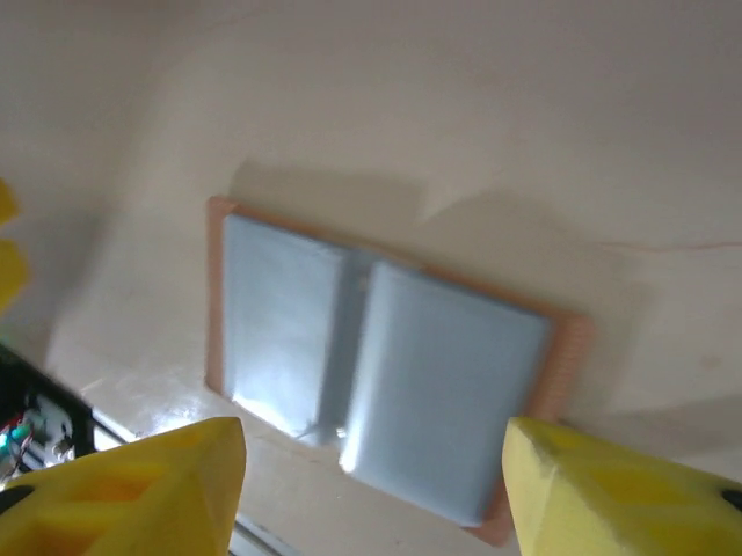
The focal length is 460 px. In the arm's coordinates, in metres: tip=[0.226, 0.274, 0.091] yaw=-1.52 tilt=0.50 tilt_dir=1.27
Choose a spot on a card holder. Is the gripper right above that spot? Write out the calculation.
Card holder: at (371, 359)
Spot straight below the gripper: (469, 324)
Offset right in the image: about -0.037 m
Offset up in the image: about -0.021 m
Image right, in the arm's axes = (cos(yaw), sin(yaw)) = (cos(-1.52), sin(-1.52)) = (0.051, -0.999)
Image up, in the arm's axes = (-sin(yaw), cos(yaw)) = (0.999, 0.051)
Move = offset right * image right + offset up * image up = -0.037 * (0.051, -0.999) + (-0.021) * (0.999, 0.051) = (-0.023, 0.036) m
New position = tip + move = (0.226, 0.274) + (-0.023, 0.036) = (0.203, 0.310) m
Length of the move = sqrt((-0.023)^2 + 0.036^2) = 0.043 m
Lined up (within 0.02 m)? 0.043 >= 0.02, so no
